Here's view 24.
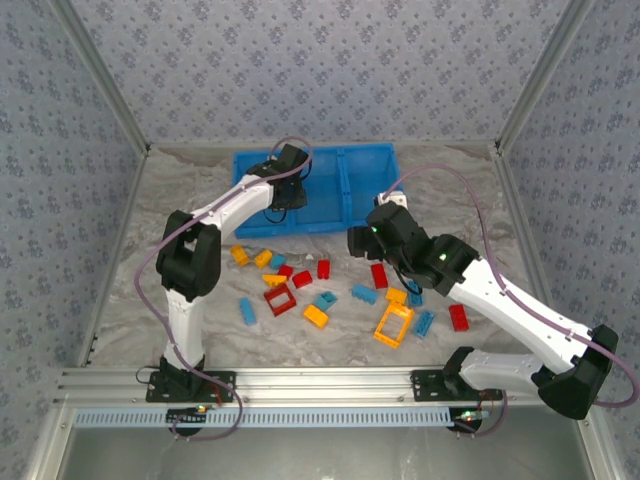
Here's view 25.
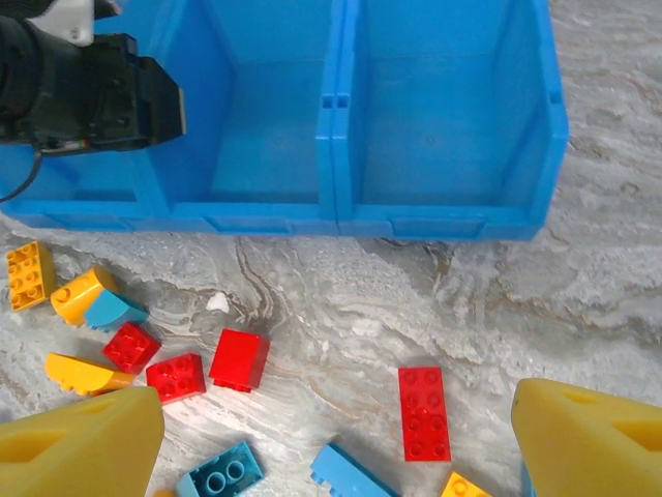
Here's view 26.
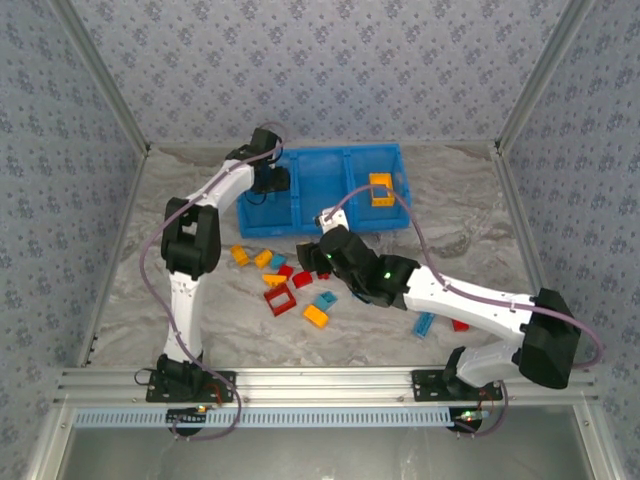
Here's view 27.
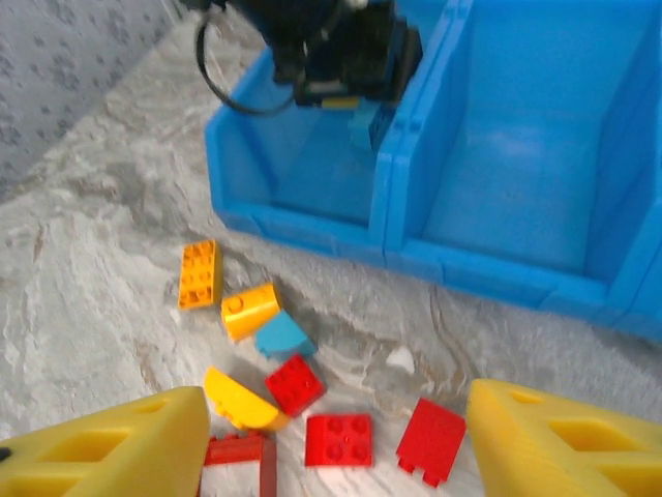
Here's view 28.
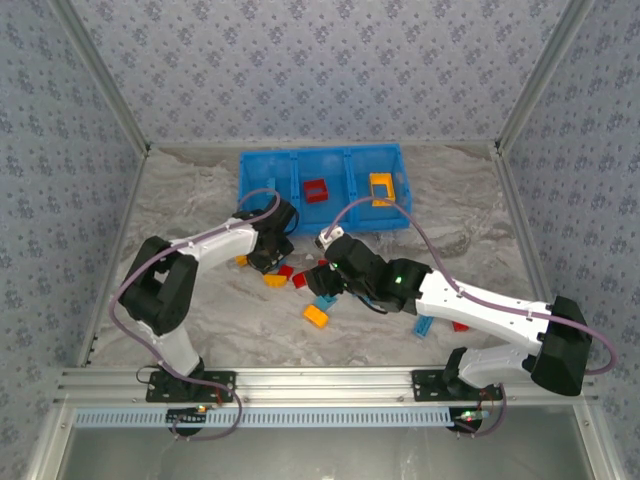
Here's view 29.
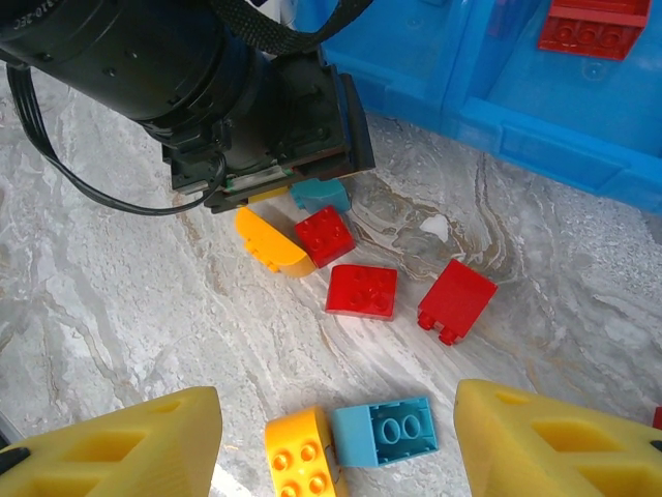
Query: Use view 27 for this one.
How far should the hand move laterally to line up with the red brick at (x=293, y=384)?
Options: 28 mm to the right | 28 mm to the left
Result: 28 mm to the left
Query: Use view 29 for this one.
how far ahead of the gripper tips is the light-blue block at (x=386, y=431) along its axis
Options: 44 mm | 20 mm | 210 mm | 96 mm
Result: 96 mm
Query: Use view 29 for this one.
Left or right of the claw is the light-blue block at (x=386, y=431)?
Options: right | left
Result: right
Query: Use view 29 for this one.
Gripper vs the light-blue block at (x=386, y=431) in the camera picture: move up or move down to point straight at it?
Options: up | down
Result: down
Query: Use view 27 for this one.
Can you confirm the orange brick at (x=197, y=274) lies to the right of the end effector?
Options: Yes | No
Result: No
